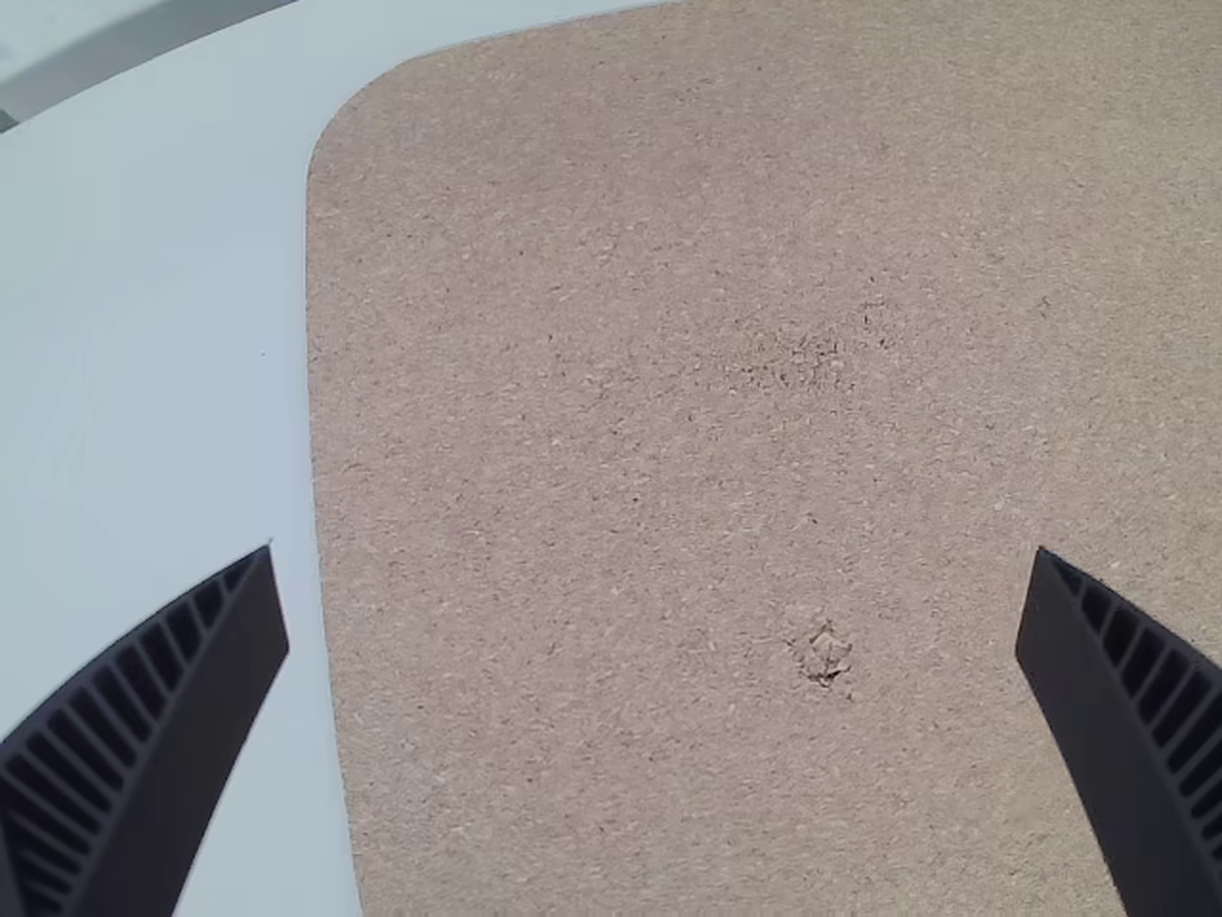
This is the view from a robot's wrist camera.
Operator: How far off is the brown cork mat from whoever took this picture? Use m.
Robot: 0.252
